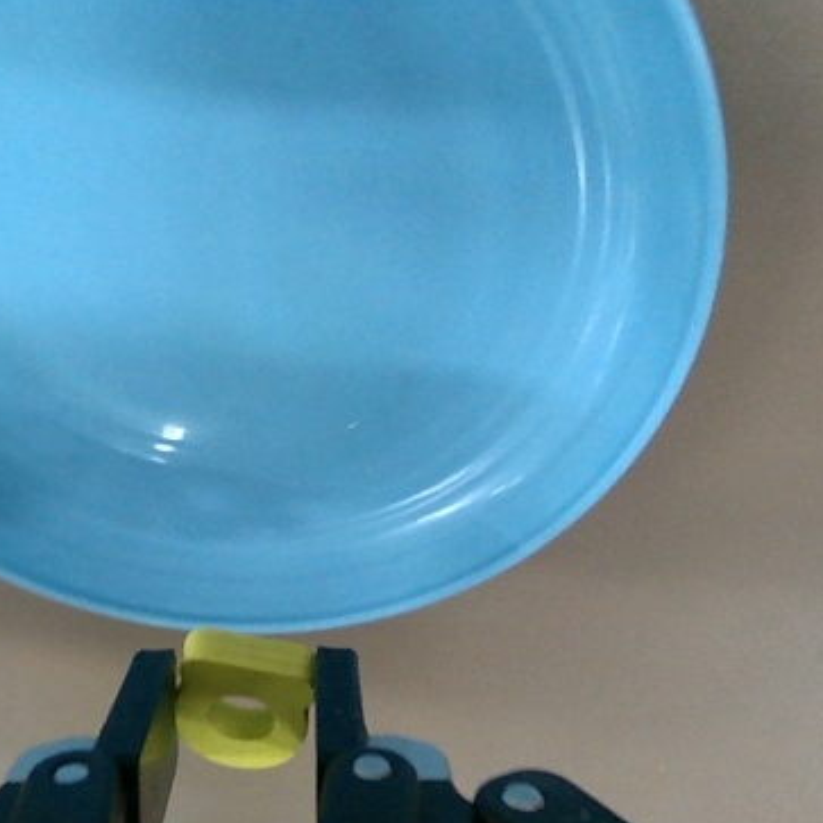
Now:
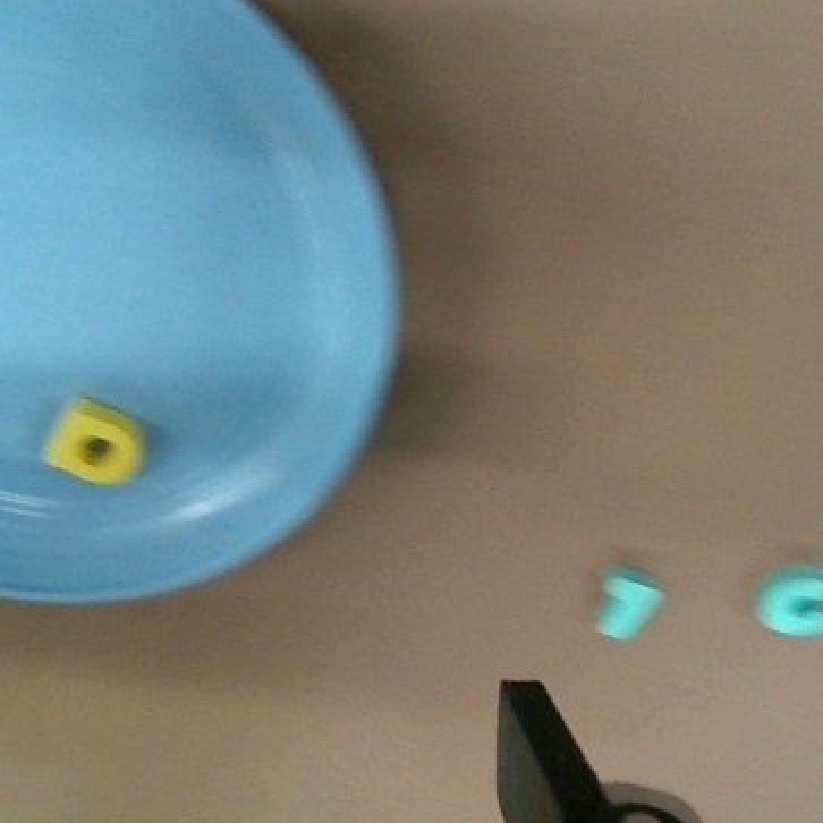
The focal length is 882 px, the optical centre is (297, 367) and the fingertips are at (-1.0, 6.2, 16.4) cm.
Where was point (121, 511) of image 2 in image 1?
[302, 522]
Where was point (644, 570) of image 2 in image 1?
out of view
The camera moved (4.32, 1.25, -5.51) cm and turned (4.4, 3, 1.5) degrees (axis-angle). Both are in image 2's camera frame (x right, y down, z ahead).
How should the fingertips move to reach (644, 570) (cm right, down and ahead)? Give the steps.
In image 1: out of view, so can't triangulate
Depth by eye ≈ 29.4 cm
Right of the camera = (x − centre x) × depth ÷ focal length = (644 − 297) × 29.4 ÷ 882 = 11.6 cm
Down from the camera = (y − centre y) × depth ÷ focal length = (570 − 367) × 29.4 ÷ 882 = 6.8 cm
Offset = (right, down, depth) − fingertips = (11.6, 6.8, 29.4) − (-1.0, 6.2, 16.4) = (12.6, 0.6, 13.0) cm
If I closed now, would that point be between the fingertips? no
